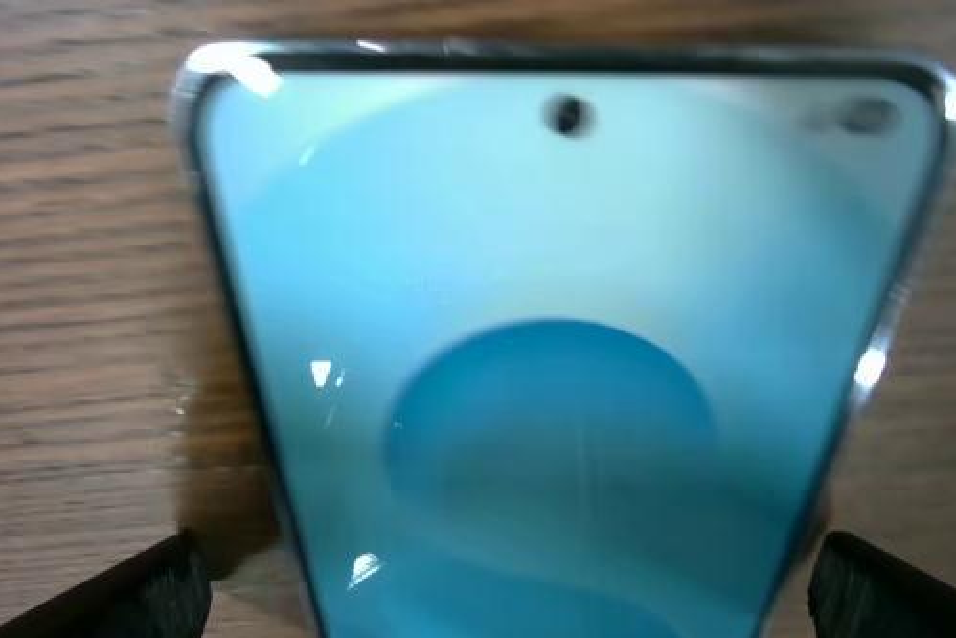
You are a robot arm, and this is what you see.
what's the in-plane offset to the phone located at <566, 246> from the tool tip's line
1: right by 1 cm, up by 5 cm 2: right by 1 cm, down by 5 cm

1

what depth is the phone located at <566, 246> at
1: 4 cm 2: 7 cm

2

